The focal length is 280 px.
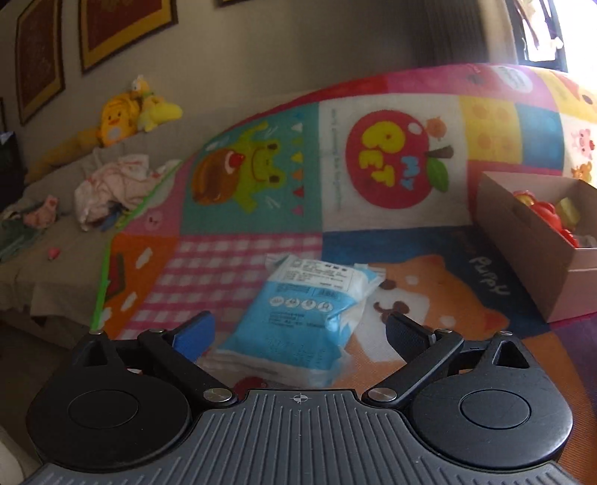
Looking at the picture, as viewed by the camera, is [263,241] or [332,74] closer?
[263,241]

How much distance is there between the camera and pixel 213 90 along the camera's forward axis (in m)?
1.041

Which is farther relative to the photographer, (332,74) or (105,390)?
(332,74)

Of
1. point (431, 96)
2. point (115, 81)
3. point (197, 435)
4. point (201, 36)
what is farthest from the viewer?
point (115, 81)

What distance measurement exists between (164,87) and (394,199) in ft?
4.076

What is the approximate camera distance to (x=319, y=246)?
31.8 cm

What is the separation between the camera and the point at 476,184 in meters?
0.311

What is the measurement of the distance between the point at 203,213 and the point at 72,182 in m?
1.320

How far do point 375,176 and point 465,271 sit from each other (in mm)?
161

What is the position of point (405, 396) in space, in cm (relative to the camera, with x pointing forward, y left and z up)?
(6.0, -2.7, -3.9)

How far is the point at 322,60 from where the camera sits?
3.139ft

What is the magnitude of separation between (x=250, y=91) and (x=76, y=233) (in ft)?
3.006

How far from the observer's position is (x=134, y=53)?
0.963 meters

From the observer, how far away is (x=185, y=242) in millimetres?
357

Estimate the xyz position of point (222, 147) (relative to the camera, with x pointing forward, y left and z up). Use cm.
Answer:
(38.1, 11.3, 14.5)

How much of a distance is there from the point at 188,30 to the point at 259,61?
404mm

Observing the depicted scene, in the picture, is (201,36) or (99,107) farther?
(99,107)

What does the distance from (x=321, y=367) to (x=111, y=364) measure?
112mm

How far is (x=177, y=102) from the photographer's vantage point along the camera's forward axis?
1067 millimetres

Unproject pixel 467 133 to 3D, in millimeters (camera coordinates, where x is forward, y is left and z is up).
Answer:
(299, -223, 150)

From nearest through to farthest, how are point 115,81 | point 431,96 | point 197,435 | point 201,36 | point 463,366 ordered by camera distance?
point 197,435 < point 463,366 < point 431,96 < point 201,36 < point 115,81

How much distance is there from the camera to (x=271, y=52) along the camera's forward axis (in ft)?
3.137

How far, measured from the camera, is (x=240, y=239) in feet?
1.149
